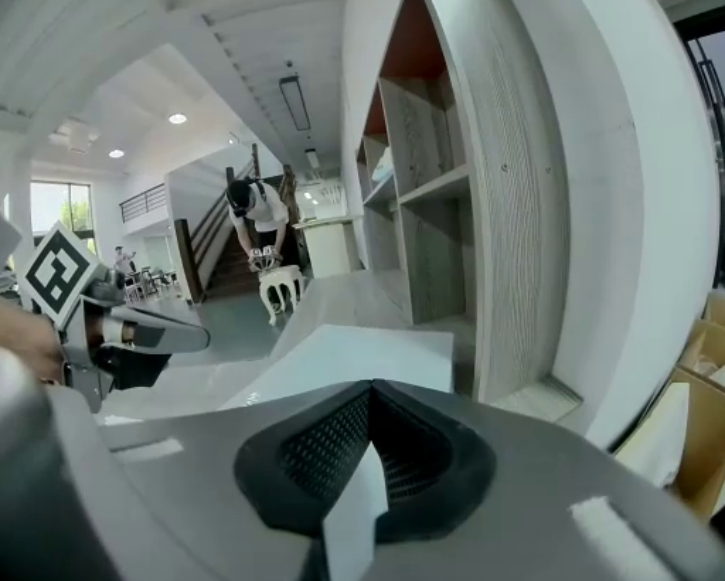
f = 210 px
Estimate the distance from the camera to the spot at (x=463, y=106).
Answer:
~5.4 inches
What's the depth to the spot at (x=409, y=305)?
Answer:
~18.0 inches
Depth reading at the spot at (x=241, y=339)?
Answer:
~63.3 inches
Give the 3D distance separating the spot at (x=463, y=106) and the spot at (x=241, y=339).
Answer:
~74.7 inches
